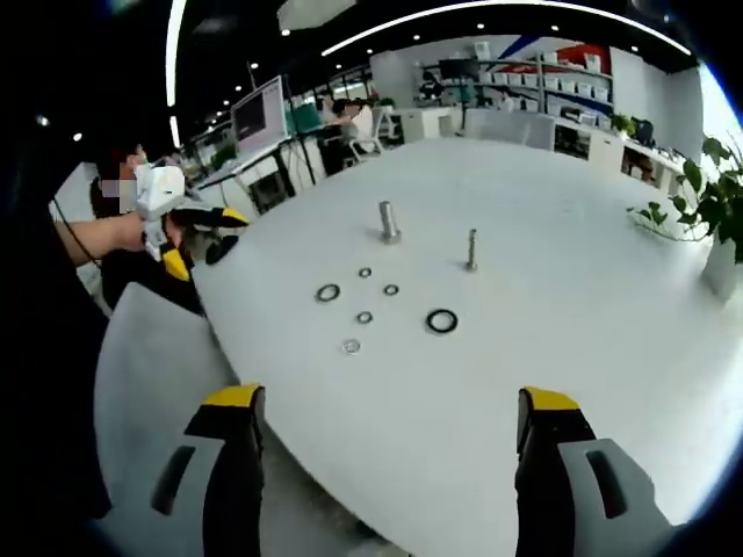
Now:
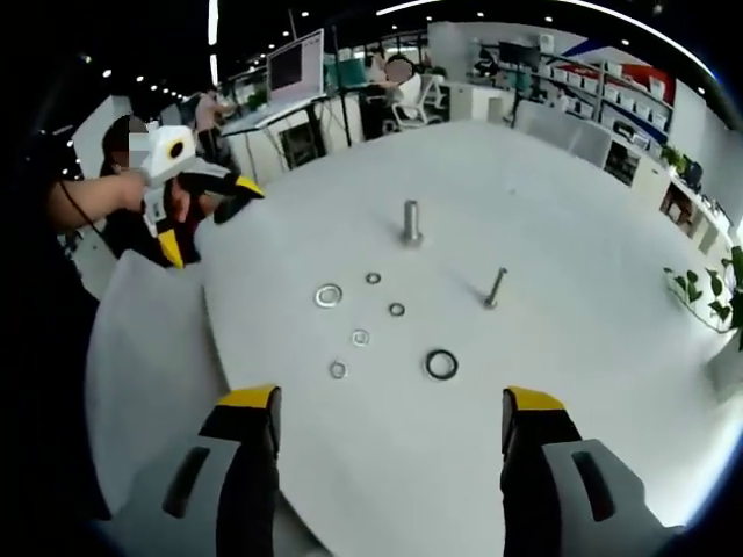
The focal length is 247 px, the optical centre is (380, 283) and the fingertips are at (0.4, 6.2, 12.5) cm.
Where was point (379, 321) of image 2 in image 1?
[378, 302]
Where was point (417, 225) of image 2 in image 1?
[394, 224]
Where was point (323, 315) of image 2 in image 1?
[325, 308]
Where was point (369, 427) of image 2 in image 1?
[387, 390]
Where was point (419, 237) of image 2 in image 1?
[398, 233]
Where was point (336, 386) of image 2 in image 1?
[349, 362]
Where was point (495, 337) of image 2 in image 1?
[483, 292]
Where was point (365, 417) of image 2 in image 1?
[381, 381]
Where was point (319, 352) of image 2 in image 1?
[328, 336]
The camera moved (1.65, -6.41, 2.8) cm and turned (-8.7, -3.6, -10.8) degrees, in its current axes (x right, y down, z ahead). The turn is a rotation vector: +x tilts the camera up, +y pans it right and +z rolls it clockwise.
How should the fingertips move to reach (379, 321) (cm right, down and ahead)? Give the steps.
Same point in image 1: (378, 302)
Lens distortion: small
With the camera's turn undone = (378, 302) rotated by (8.7, 3.6, 10.8) degrees = (393, 265)
Parallax in y = 265 − 321 = -56 px
Pixels from centre = 265 − 283 = -18 px
Depth = (focal length × move down − pixels from centre × move ahead) / parallax = (247 × (-6.41) − (-18) × 2.8) / (-56) = (-1583.27 − (-50.4)) / (-56) = -1532.87 / (-56) = 27.4 cm
Right of the camera = (x − centre x) × depth / focal length = (379 − 380) × 27.4 / 247 = -0.1 cm
Down from the camera = (y − centre y) × depth / focal length = (321 − 283) × 27.4 / 247 = 4.2 cm
Offset = (right, down, depth) − fingertips = (-0.1, 4.2, 27.4) − (0.4, 6.2, 12.5) = (-0.5, -2.0, 14.9) cm
Between the fingers? no
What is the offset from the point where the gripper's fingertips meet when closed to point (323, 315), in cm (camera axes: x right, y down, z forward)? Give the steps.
Same point in image 1: (325, 308)
Lens distortion: small
With the camera's turn undone = (325, 308) rotated by (8.7, 3.6, 10.8) degrees = (341, 261)
Parallax in y = 261 − 315 = -54 px
Pixels from centre = 261 − 283 = -22 px
Depth = (focal length × move down − pixels from centre × move ahead) / parallax = (247 × (-6.41) − (-22) × 2.8) / (-54) = (-1583.27 − (-61.6)) / (-54) = -1521.67 / (-54) = 28.2 cm
Right of the camera ≈ -6.7 cm
Down from the camera ≈ 3.7 cm
Offset = (right, down, depth) − fingertips = (-6.7, 3.7, 28.2) − (0.4, 6.2, 12.5) = (-7.1, -2.5, 15.7) cm
Between the fingers? no
